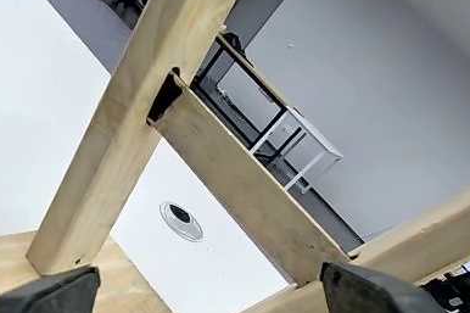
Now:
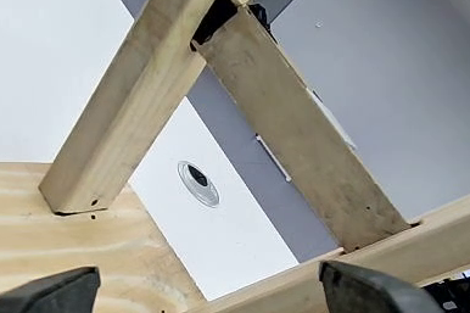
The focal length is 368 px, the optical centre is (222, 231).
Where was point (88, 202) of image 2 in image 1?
[71, 262]
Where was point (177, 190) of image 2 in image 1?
[159, 231]
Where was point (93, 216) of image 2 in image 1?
hidden
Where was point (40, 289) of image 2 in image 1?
on the gripper
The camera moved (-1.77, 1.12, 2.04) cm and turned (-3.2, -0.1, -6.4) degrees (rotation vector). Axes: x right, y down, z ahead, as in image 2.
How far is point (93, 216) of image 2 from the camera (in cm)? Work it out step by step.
Same point in image 1: hidden, so can't triangulate
Depth by eye ≈ 18.8 cm
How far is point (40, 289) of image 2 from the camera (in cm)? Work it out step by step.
Same point in image 1: it moves with the camera, so can't triangulate
Depth by eye ≈ 7.6 cm
